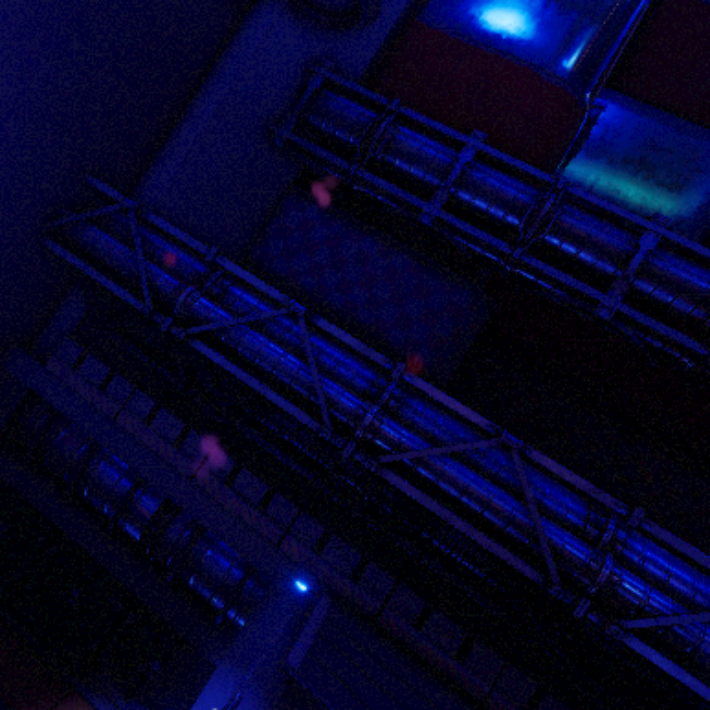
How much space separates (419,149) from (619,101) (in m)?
14.4

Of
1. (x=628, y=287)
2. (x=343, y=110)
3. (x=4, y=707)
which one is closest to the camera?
(x=4, y=707)

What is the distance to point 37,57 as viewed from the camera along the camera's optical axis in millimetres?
10720

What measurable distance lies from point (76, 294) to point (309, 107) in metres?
8.89

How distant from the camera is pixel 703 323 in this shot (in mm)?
15921

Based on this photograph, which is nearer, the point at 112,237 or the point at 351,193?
the point at 112,237

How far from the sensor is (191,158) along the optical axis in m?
16.0

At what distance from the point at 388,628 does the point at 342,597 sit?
1127 millimetres

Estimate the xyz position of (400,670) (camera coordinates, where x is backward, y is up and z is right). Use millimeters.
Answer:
(-11949, -5912, 751)

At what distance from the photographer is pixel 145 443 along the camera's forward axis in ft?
47.0

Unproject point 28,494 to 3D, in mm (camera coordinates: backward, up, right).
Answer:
(-14457, -3562, -8451)

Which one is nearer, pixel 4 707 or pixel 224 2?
pixel 4 707

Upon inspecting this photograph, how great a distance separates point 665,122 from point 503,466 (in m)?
20.2

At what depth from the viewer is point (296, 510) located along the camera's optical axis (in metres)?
13.9

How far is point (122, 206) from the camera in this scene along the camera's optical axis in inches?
527

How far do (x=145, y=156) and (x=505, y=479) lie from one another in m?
12.4

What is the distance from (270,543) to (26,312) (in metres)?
8.84

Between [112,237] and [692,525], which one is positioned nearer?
[112,237]

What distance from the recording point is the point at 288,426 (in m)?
14.2

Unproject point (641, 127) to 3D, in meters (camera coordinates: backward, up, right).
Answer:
(-26.05, 9.80, 11.91)

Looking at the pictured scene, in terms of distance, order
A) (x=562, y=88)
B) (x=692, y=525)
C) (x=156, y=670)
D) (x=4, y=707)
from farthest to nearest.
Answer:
(x=692, y=525) → (x=562, y=88) → (x=156, y=670) → (x=4, y=707)

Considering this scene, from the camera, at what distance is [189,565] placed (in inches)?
560

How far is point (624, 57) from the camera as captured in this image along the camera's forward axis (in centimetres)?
2413
